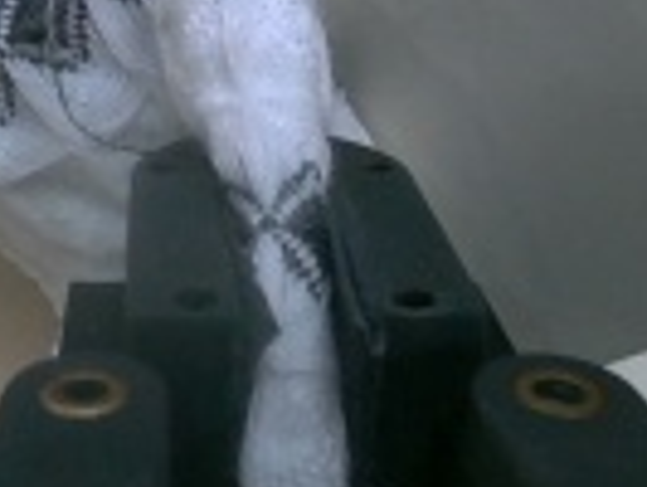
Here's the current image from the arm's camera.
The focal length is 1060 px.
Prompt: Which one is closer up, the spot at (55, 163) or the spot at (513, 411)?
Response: the spot at (513, 411)

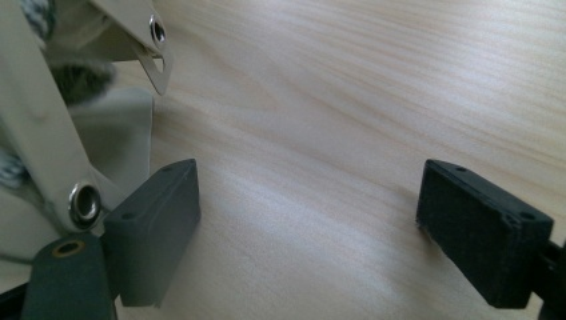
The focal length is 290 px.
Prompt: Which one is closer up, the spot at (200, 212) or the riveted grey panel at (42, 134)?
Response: the riveted grey panel at (42, 134)

